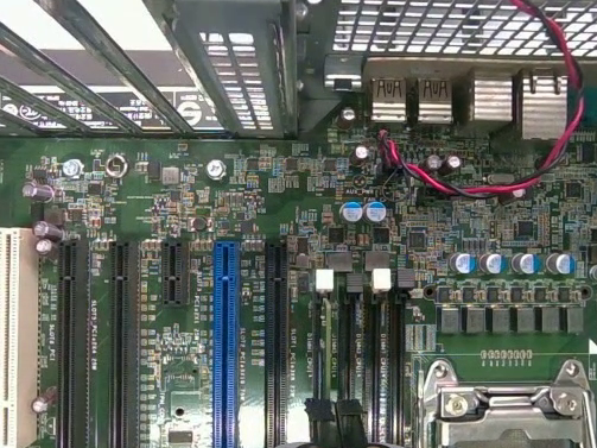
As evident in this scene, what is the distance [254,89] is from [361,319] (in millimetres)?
104

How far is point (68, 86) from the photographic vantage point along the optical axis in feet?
0.467

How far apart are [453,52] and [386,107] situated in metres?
0.032

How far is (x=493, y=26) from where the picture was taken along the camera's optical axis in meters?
0.142

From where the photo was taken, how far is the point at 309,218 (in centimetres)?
19.8

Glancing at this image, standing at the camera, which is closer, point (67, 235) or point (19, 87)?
point (19, 87)

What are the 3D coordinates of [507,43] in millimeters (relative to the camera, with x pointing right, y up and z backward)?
(69, 60, -153)

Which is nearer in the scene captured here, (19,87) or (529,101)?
(19,87)

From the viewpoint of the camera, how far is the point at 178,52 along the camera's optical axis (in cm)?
11.5

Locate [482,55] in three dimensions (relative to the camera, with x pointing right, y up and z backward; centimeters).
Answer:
(6.4, 5.9, -16.3)

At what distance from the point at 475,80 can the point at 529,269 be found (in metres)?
0.080

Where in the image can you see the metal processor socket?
(509, 408)

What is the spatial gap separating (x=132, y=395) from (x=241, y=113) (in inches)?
4.86

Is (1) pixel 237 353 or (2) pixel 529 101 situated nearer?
(2) pixel 529 101

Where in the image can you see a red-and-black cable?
[474, 189]

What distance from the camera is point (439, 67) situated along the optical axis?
16.9 centimetres

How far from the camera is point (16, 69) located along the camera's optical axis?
12.9 centimetres

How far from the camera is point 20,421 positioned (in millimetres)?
182

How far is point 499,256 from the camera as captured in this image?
18.9 centimetres
